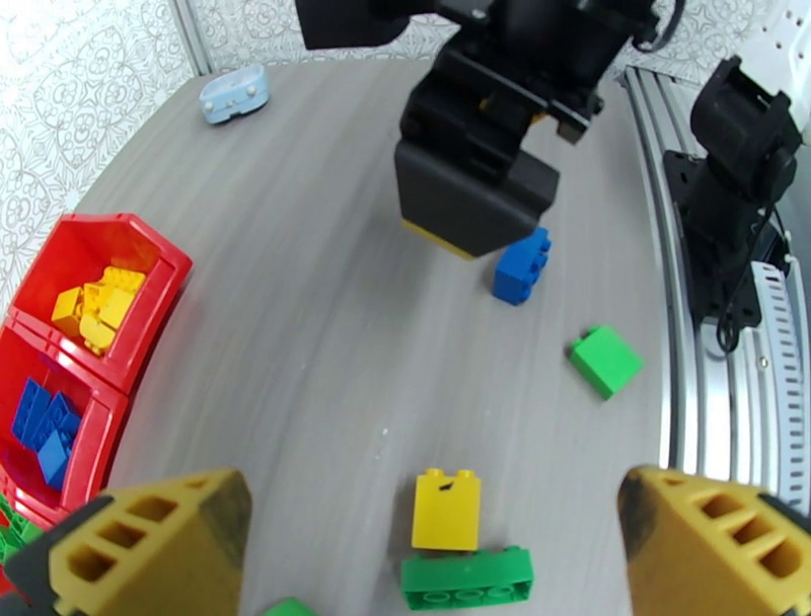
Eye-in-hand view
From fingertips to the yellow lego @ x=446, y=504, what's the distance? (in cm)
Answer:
11.3
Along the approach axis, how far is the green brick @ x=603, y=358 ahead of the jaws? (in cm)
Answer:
13.7
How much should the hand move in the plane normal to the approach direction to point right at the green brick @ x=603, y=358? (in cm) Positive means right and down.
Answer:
10.8, 6.0
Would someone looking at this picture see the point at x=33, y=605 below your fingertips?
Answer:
yes
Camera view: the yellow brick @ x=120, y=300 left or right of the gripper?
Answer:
left
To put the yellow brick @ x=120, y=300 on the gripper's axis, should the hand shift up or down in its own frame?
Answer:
down
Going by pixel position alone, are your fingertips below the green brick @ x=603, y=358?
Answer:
yes
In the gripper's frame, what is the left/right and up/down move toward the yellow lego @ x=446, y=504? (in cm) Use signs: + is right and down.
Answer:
0.9, 9.3
